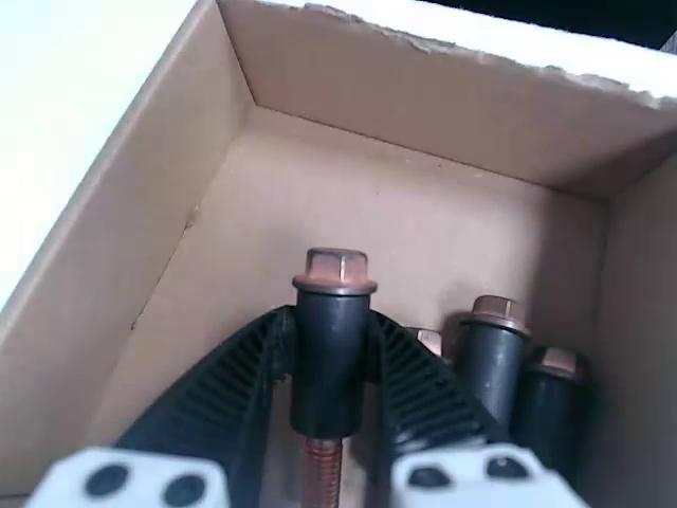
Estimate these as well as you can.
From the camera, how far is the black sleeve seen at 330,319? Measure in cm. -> ~12.2 cm
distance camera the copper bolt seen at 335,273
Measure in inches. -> ~4.9 in
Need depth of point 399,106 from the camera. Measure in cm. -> ~16.9 cm
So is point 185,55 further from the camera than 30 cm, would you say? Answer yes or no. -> no
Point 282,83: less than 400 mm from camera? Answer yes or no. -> yes
